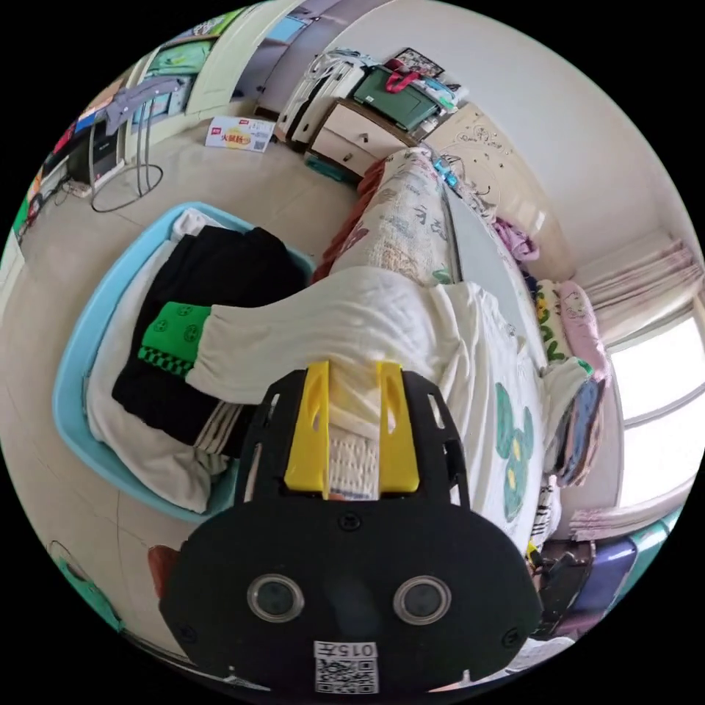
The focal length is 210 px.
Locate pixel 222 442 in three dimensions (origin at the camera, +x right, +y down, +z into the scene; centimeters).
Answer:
(-20.5, 13.0, 26.8)

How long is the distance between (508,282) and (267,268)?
3.050 feet

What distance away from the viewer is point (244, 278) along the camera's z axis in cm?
30.4

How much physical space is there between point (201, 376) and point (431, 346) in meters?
0.278

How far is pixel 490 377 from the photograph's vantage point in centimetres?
26.5

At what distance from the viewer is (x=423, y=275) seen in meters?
0.283

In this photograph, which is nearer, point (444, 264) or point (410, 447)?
point (410, 447)

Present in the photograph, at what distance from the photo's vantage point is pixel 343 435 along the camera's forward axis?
15.4 cm

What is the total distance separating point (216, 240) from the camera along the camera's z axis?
30.1 centimetres

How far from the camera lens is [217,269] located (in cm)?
28.4

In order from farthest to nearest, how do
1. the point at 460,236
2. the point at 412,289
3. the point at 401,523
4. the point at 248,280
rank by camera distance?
the point at 460,236
the point at 248,280
the point at 412,289
the point at 401,523

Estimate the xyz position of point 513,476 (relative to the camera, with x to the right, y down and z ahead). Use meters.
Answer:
(0.267, 0.196, 0.249)

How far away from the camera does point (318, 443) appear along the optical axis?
0.073m

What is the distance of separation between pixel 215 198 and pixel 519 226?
2302 mm

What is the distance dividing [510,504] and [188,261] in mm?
688

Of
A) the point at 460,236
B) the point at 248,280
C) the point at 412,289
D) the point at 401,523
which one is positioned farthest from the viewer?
the point at 460,236

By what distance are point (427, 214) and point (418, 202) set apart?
0.165ft

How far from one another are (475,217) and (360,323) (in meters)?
1.223

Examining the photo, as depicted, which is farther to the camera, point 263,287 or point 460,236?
point 460,236

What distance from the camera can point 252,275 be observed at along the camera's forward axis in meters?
0.314

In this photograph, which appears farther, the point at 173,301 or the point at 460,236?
the point at 460,236

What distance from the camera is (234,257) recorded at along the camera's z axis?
304 mm

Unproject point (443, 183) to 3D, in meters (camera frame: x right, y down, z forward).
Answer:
(0.468, -0.913, 0.775)
